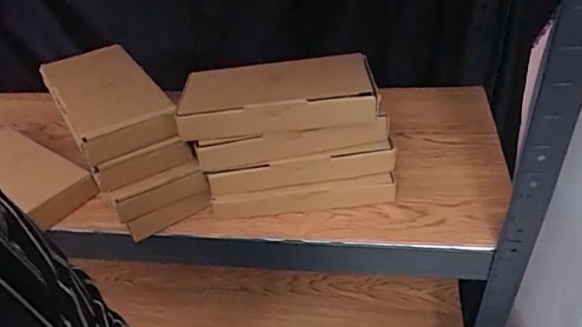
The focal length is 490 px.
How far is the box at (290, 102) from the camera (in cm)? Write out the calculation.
Endpoints: (176, 110), (376, 85)
Actual size ≈ 21.7 cm
Size in pixels = √((376 - 176)² + (110 - 85)²) = 202 px
Depth = focal length · actual size / size in pixels = 490 · 21.7 / 202 = 52.6 cm
